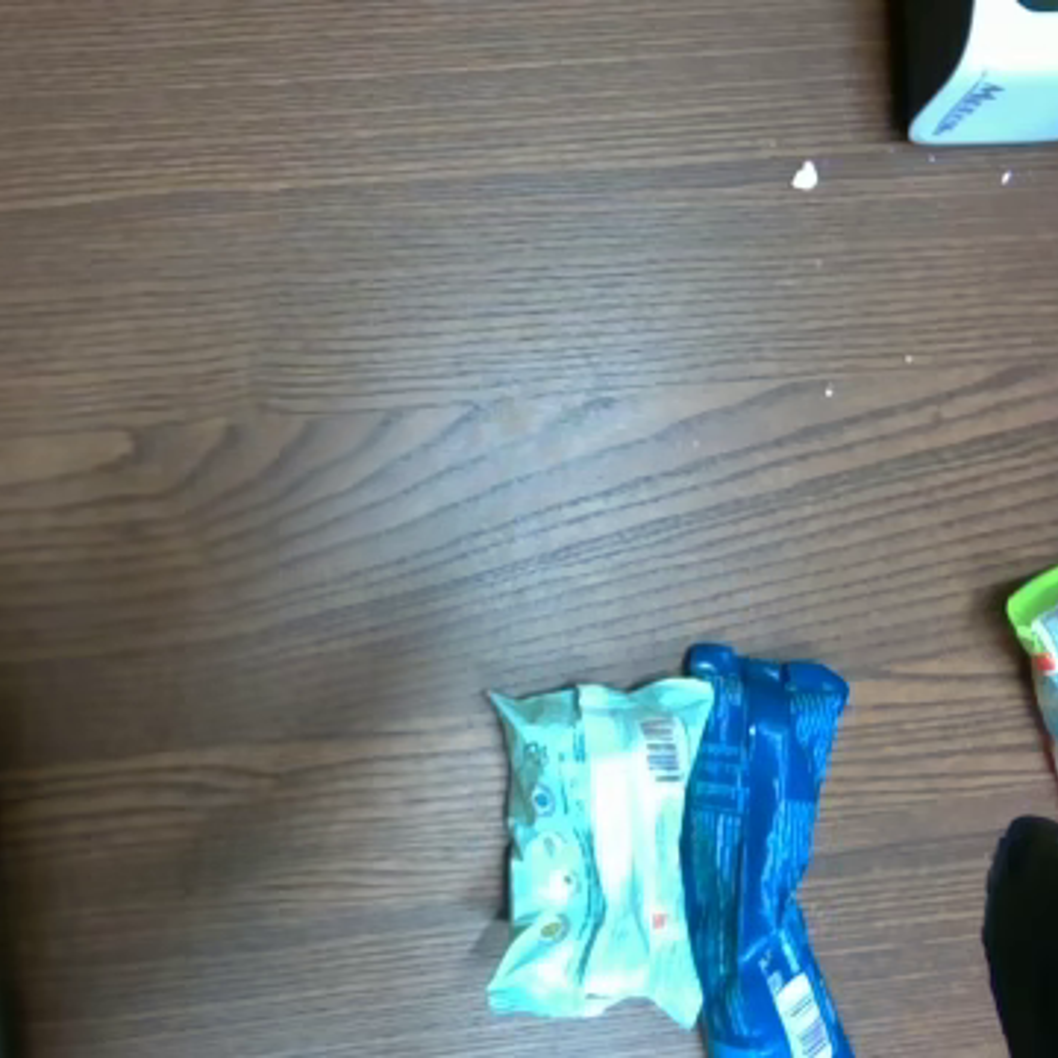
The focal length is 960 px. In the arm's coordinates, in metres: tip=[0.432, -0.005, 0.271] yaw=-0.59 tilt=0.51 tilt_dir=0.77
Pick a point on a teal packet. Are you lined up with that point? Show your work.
Teal packet: at (601, 745)
Where the gripper would land: (385, 645)
Gap right in the image ~ 0.079 m
Gap up in the image ~ -0.035 m
Image right, in the arm's axes = (cos(yaw), sin(yaw)) = (cos(-0.59), sin(-0.59)) = (0.831, -0.556)
Image up, in the arm's axes = (-sin(yaw), cos(yaw)) = (0.556, 0.831)
Move = gap right * image right + gap up * image up = 0.079 * (0.831, -0.556) + (-0.035) * (0.556, 0.831) = (0.046, -0.073) m
New position = tip + move = (0.432, -0.005) + (0.046, -0.073) = (0.478, -0.078) m
Length of the move = sqrt(0.046**2 + (-0.073)**2) = 0.086 m
Lined up (within 0.02 m)? 0.086 >= 0.02, so no
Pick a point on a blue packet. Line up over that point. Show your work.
Blue packet: at (750, 806)
Where the gripper would land: (385, 645)
Gap right in the image ~ 0.135 m
Gap up in the image ~ -0.058 m
Image right, in the arm's axes = (cos(yaw), sin(yaw)) = (cos(-0.59), sin(-0.59)) = (0.831, -0.556)
Image up, in the arm's axes = (-sin(yaw), cos(yaw)) = (0.556, 0.831)
Move = gap right * image right + gap up * image up = 0.135 * (0.831, -0.556) + (-0.058) * (0.556, 0.831) = (0.080, -0.123) m
New position = tip + move = (0.432, -0.005) + (0.080, -0.123) = (0.512, -0.128) m
Length of the move = sqrt(0.080**2 + (-0.123)**2) = 0.147 m
Already lined up (within 0.02 m)? 0.147 >= 0.02, so no
